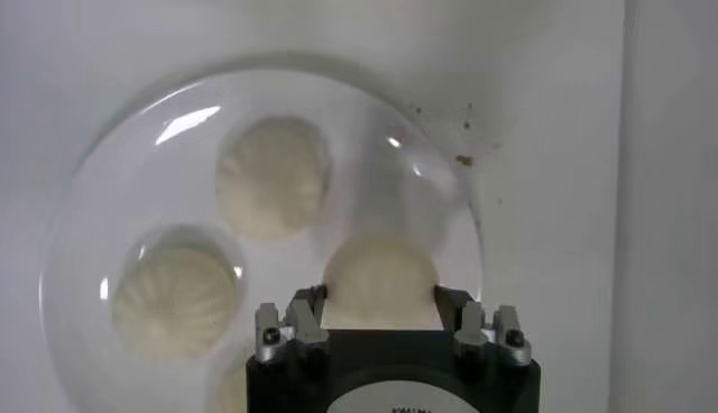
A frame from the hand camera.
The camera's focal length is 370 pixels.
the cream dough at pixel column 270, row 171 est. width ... 7.6 cm
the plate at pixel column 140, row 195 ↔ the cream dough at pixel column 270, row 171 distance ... 9.8 cm
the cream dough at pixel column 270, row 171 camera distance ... 26.4 cm
